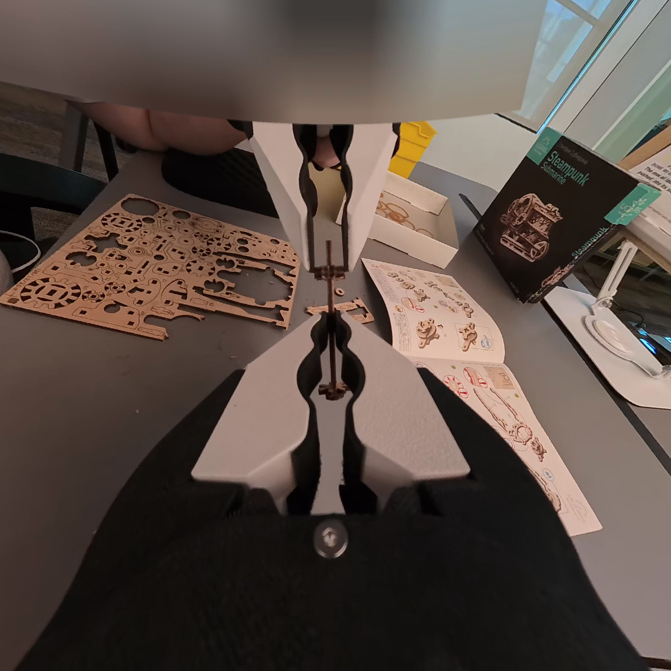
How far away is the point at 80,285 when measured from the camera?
0.208 m

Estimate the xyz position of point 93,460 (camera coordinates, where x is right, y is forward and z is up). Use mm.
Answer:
(-126, 150, -66)

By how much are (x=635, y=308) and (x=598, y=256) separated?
823 mm

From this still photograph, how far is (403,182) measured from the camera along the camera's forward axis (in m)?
0.505

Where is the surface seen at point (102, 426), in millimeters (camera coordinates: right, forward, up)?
(-130, 161, -51)

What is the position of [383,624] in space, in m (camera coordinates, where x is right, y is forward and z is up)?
(0.007, 0.041, -0.041)

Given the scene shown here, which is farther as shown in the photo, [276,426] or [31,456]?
[31,456]

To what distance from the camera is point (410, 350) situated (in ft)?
0.904

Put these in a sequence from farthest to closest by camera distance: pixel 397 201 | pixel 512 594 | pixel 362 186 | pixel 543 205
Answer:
pixel 397 201
pixel 543 205
pixel 362 186
pixel 512 594

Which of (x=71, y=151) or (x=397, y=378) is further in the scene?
(x=71, y=151)

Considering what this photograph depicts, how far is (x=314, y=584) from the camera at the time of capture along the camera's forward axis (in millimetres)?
44

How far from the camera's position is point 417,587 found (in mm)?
44

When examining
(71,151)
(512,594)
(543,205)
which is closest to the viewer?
(512,594)

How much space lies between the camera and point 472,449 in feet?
0.227

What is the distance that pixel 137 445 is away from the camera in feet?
0.527

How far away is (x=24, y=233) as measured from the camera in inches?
18.03

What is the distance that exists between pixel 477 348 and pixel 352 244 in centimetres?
22.6

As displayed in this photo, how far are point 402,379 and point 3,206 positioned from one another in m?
0.619

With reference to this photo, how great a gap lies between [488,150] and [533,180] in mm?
3098

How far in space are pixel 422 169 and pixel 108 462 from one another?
0.787 m

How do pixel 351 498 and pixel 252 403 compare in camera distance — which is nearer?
pixel 252 403

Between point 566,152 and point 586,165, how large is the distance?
4.4 centimetres

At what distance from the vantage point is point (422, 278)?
0.366 m
